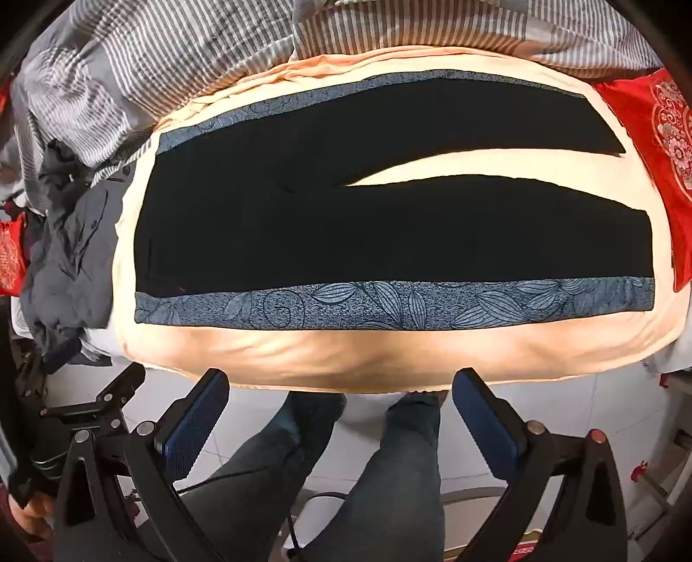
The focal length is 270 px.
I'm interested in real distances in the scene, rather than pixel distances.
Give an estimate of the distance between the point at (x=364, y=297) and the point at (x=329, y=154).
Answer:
18.7 centimetres.
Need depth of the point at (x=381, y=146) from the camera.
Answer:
29.0 centimetres.
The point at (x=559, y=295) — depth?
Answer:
21.9 centimetres.
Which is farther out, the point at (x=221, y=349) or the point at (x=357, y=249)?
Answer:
The point at (x=221, y=349).
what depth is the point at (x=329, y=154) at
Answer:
30.5 centimetres.
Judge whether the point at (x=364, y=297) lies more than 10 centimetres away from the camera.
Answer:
Yes.
